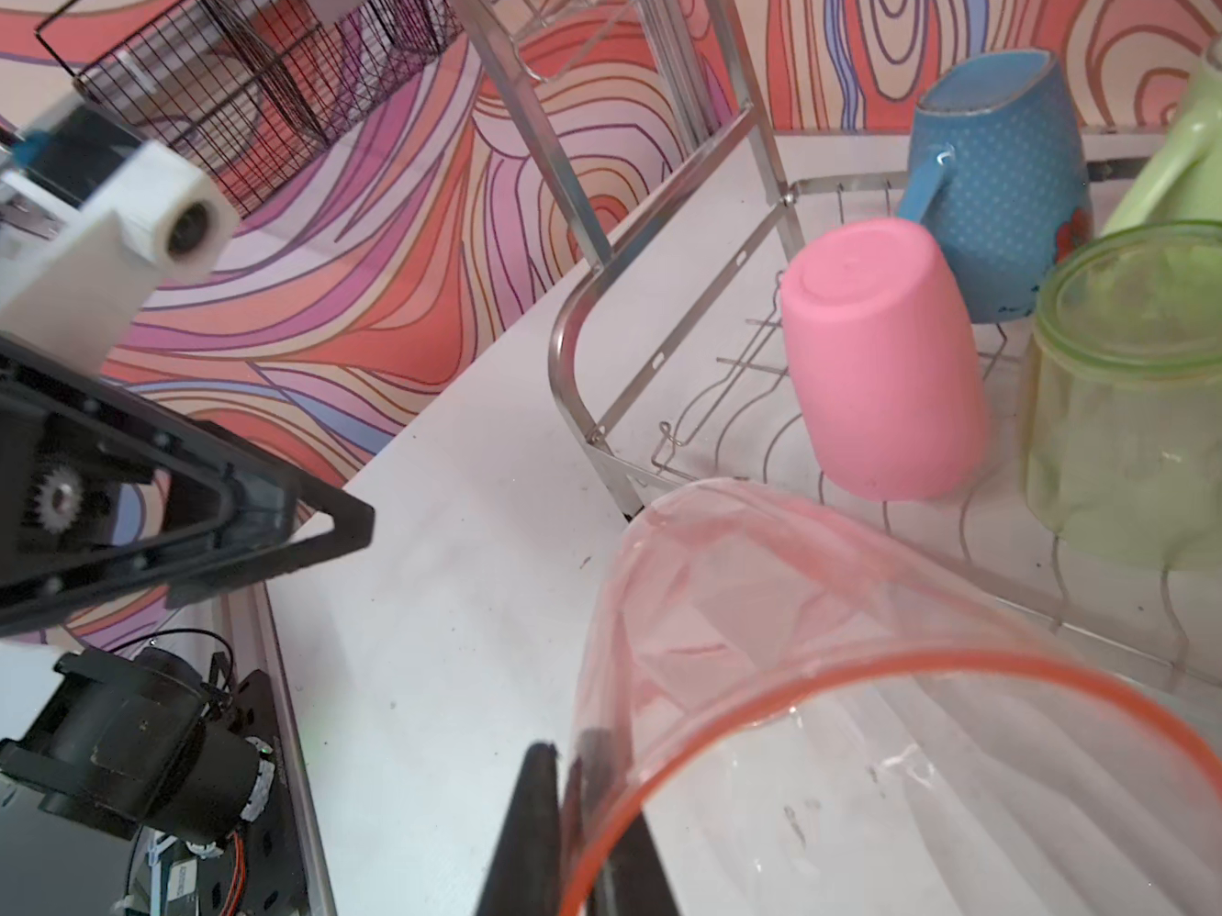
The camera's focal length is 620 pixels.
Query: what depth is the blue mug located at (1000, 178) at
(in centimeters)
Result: I'd say 27.9 cm.
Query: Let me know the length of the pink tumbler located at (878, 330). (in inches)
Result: I'd put the pink tumbler located at (878, 330) at 4.7 in.
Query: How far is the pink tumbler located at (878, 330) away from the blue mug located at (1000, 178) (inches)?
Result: Roughly 4.5 in.
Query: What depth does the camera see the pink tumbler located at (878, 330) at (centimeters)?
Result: I'd estimate 23.5 cm.
